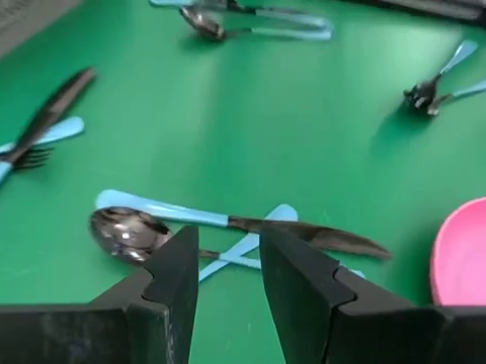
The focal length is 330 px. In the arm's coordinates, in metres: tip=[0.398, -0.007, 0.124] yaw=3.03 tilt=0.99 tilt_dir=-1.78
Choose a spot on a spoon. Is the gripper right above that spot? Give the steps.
Spoon: pixel (129, 231)
Going straight down, the gripper lands at: (192, 328)
Error right in the image: about -0.046 m
Error up in the image: about 0.055 m
Image right, in the arm's axes = (cos(yaw), sin(yaw)) = (cos(3.03), sin(3.03)) = (-0.994, 0.111)
Image up, in the arm's axes = (-sin(yaw), cos(yaw)) = (-0.111, -0.994)
Move = error right * image right + error up * image up = -0.046 * (-0.994, 0.111) + 0.055 * (-0.111, -0.994) = (0.040, -0.060) m
New position = tip + move = (0.398, -0.007) + (0.040, -0.060) = (0.438, -0.067) m
Length of the move = sqrt(0.040^2 + (-0.060)^2) = 0.072 m
Lined up (within 0.02 m)? 0.072 >= 0.02, so no
